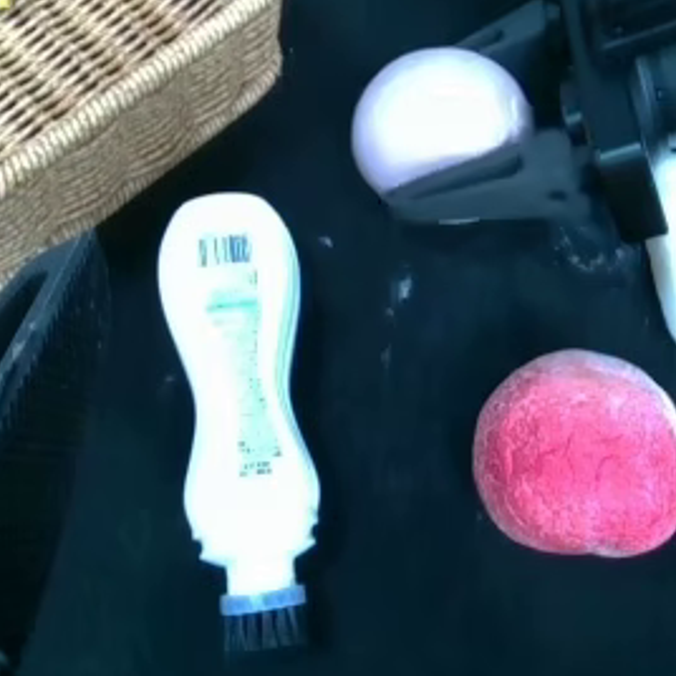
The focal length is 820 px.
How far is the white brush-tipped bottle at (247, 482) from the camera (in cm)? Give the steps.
True span ≈ 14.6 cm
Edges: (221, 194), (263, 646)
Span in pixels = sqrt((263 - 221)^2 + (646 - 194)^2) = 454 px
Depth = focal length * true span / span in pixels = 820 * 14.6 / 454 = 26.4 cm
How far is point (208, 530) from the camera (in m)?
0.248
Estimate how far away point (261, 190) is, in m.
0.327
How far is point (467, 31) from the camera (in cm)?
37.1
